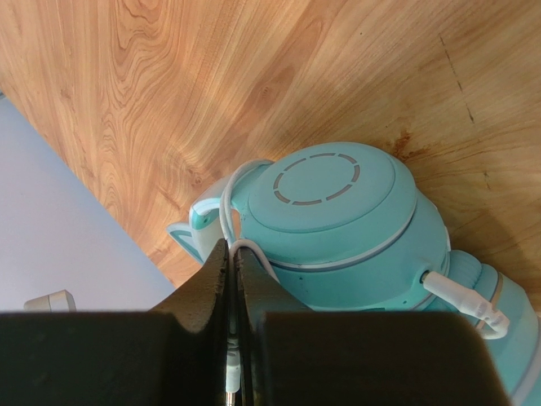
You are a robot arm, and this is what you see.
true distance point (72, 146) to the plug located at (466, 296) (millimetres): 568
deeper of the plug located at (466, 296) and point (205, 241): point (205, 241)
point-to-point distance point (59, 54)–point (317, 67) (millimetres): 309
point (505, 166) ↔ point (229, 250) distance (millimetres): 102
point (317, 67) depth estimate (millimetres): 159
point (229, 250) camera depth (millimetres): 128
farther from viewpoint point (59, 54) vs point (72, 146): point (72, 146)
